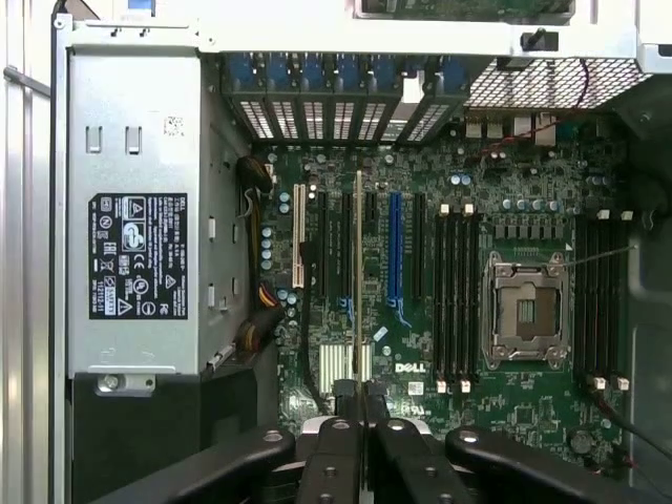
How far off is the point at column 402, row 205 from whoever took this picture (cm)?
35.7 centimeters
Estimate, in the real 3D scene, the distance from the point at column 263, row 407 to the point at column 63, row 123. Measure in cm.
19.3 centimeters
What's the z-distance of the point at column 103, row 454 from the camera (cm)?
20.8 centimeters
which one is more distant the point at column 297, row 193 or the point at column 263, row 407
The point at column 297, row 193
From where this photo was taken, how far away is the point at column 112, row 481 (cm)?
20.8 centimeters
